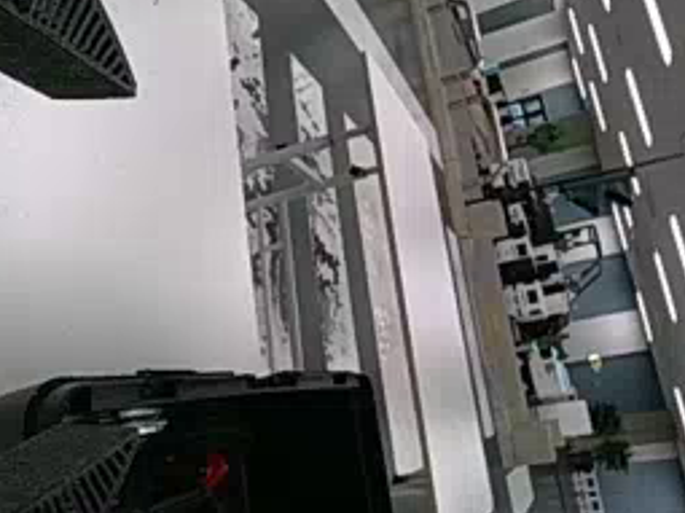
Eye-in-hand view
**Question:** What's the depth of the point at <447, 154> in this frame? Say it as you would aloud.
**Answer:** Six hundred fifty-five centimetres.

**Question:** Please report the distance between the lens and the black toolbox at <310, 476>. Say it as you would aloud.
**Answer:** Fifty-three centimetres.

**Question:** If you stretched a string from the black toolbox at <310, 476> straight to the point at <576, 245>, how long would it be? Say it as you would aloud.
**Answer:** One thousand twenty-seven centimetres.

**Question:** does the point at <672, 181> sit further than 400 centimetres away from the lens
**Answer:** Yes.

